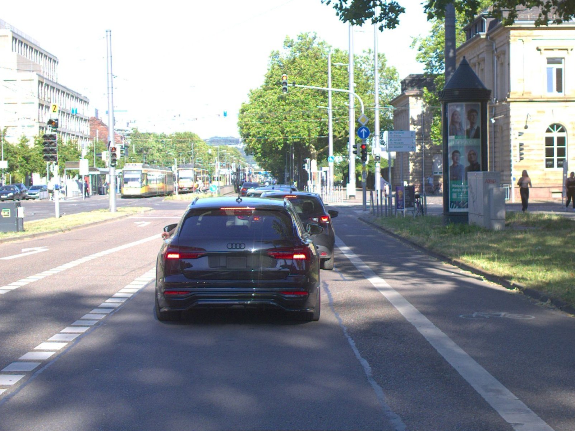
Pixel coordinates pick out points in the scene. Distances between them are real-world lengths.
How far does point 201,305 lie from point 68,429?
5486 millimetres

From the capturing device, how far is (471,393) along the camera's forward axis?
30.6ft

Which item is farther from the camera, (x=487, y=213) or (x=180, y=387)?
(x=487, y=213)

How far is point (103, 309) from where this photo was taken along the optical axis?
15.5 m

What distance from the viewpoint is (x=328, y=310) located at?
46.1 ft

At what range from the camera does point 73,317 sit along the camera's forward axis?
14.6 metres

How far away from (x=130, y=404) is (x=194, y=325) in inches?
188

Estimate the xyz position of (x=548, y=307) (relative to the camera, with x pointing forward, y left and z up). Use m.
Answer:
(15.93, -3.38, -1.19)

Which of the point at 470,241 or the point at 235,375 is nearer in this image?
the point at 235,375

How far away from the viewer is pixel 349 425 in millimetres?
8128

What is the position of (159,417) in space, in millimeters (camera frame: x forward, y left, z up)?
(8337, 866, -1360)

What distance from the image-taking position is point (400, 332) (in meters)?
13.2

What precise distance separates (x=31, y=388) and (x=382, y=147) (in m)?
63.8

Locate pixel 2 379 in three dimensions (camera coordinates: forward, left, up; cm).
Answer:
(984, 227, -130)

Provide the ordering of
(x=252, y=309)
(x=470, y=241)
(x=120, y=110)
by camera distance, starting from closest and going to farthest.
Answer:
(x=252, y=309)
(x=470, y=241)
(x=120, y=110)

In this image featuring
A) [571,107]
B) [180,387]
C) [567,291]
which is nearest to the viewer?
[180,387]

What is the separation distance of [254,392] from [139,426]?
1.39 m

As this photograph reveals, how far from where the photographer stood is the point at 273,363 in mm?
10772

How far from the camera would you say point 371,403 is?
889 cm

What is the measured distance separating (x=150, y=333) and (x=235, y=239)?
1363mm

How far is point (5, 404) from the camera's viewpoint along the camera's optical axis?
8793 millimetres

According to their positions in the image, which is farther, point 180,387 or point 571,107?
point 571,107

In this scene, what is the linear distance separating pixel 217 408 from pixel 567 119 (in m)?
65.9
